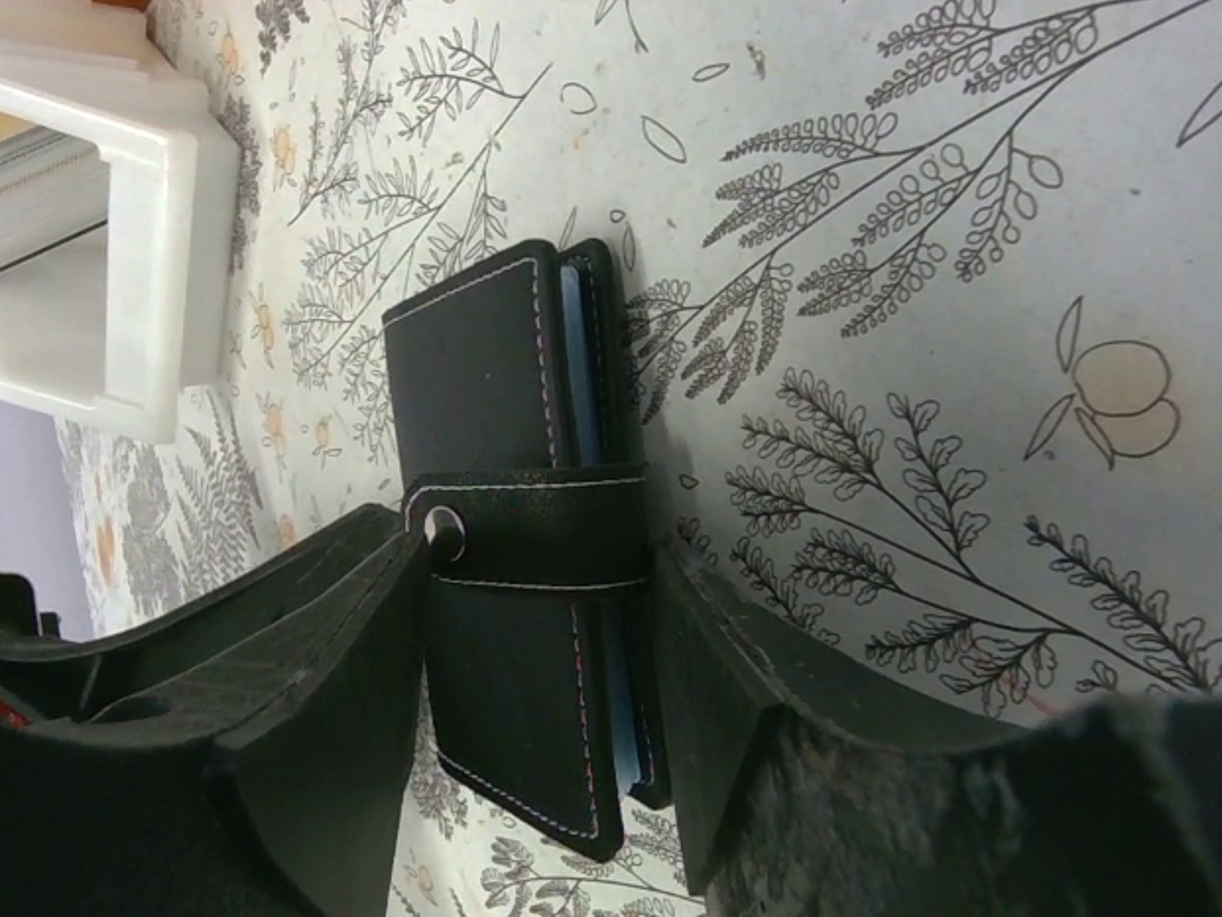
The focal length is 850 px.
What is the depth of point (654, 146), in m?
0.14
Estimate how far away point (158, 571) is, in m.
0.48
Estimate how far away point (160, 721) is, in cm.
6.9
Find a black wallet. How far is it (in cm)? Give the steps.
Pixel: (502, 355)
Endpoints: (497, 256), (562, 843)
Span in the image = sqrt((562 - 497)^2 + (843 - 256)^2) = 591 px
True span: about 10.5 cm
Depth = focal length * true span / span in the image = 850 * 10.5 / 591 = 15.1 cm
